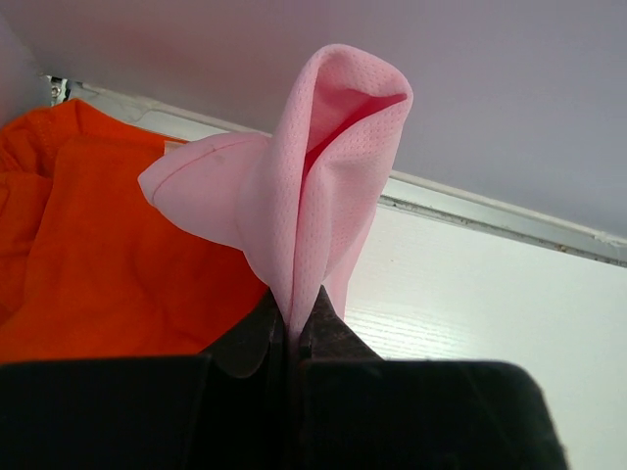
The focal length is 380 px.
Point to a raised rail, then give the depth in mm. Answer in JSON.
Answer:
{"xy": [490, 211], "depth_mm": 422}

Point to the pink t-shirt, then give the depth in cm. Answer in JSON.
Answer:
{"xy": [313, 186], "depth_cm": 9.9}

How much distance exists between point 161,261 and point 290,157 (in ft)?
0.70

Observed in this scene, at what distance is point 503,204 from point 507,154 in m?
0.13

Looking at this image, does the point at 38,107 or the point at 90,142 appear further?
the point at 38,107

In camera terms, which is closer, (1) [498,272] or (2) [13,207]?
(2) [13,207]

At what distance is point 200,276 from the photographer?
287mm

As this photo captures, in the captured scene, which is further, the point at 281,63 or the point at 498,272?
the point at 498,272

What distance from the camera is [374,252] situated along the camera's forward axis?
1.200 ft

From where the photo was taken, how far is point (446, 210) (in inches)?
15.94

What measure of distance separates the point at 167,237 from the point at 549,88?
268 mm

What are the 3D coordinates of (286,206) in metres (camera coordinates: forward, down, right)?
(0.097, -0.009, -0.007)

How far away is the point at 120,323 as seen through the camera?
265 mm

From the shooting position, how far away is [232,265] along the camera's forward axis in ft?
0.97

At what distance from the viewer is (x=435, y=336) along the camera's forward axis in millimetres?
376

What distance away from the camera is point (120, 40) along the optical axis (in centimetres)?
24.5

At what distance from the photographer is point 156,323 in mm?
274

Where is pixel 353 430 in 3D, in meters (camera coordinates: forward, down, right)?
(0.030, 0.015, 0.003)

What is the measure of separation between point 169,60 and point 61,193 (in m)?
0.12
